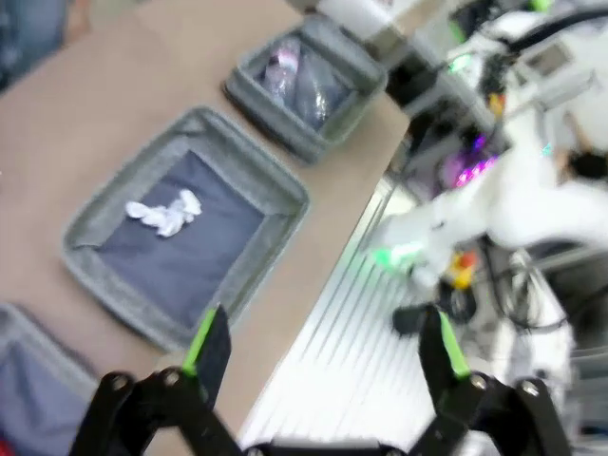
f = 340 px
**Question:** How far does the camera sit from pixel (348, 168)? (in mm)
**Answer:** 649 mm

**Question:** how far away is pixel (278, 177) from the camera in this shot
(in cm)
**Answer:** 48.7 cm

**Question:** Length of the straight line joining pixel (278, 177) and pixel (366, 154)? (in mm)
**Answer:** 269 mm

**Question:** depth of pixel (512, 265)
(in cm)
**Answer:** 94.1 cm

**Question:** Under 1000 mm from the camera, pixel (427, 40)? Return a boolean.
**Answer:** False

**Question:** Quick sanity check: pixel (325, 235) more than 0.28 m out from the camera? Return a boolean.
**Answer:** True

